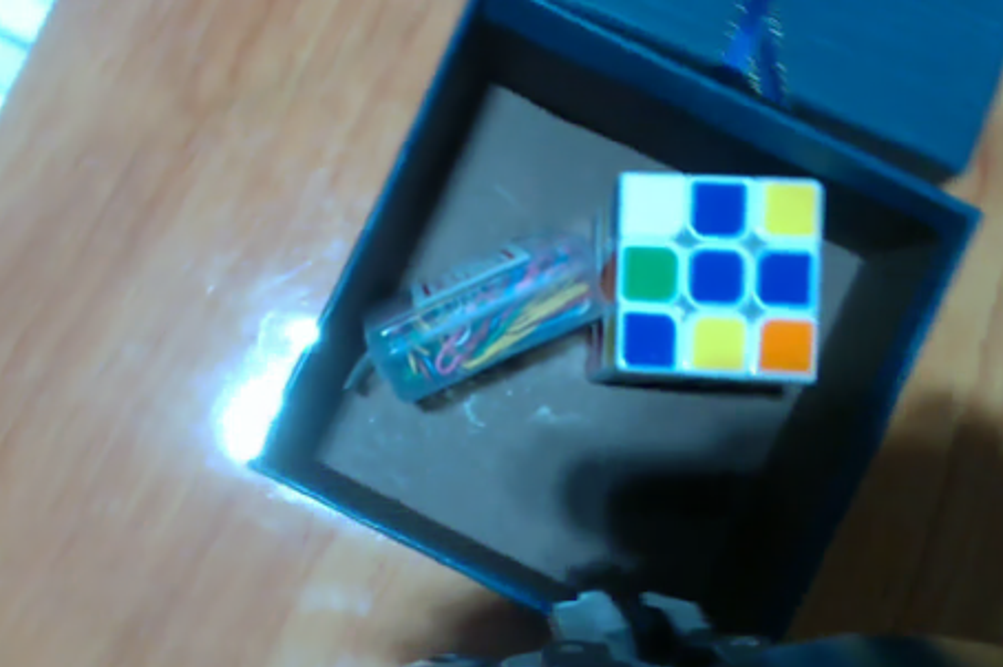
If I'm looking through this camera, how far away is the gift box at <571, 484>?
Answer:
The depth is 332 mm.
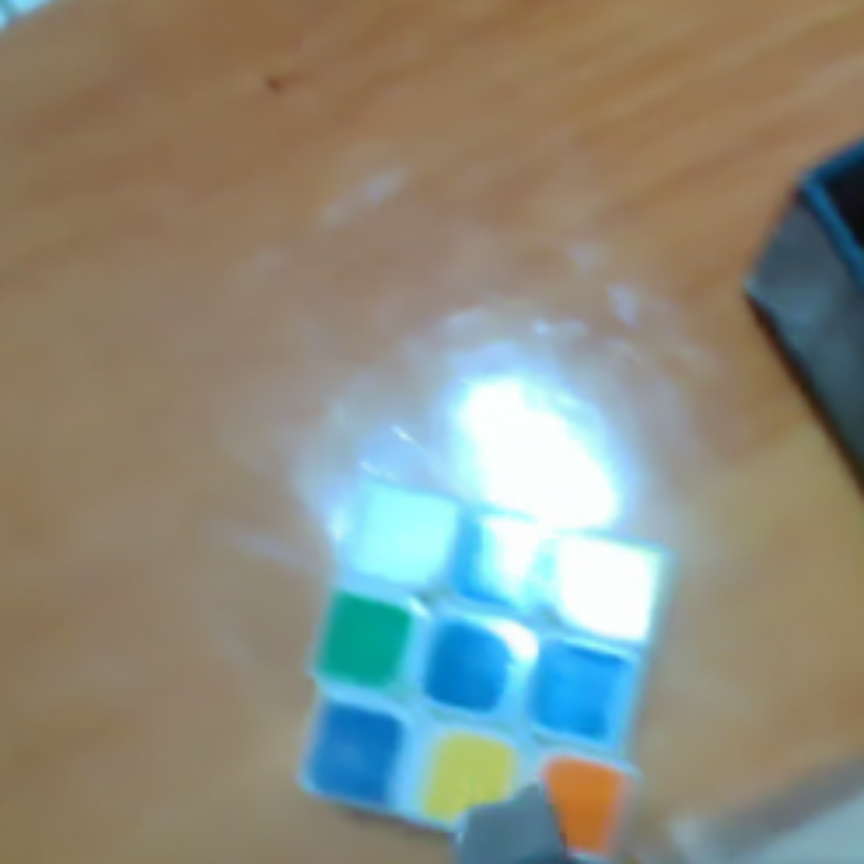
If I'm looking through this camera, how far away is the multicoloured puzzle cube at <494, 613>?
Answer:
The depth is 269 mm.
